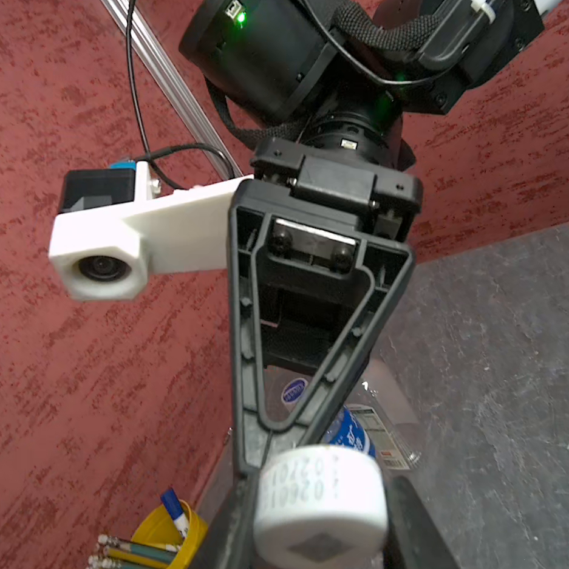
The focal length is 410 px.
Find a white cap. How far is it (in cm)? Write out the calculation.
Position in the image: (322, 519)
Edge pixels: (256, 509), (386, 509)
Apparent size = 386 - 256 = 130 px
Actual size ≈ 2.5 cm
Depth = focal length × actual size / apparent size = 410 × 2.5 / 130 = 7.9 cm
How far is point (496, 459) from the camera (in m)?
0.458
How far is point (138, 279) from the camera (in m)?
0.175
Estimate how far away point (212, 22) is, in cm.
18.1
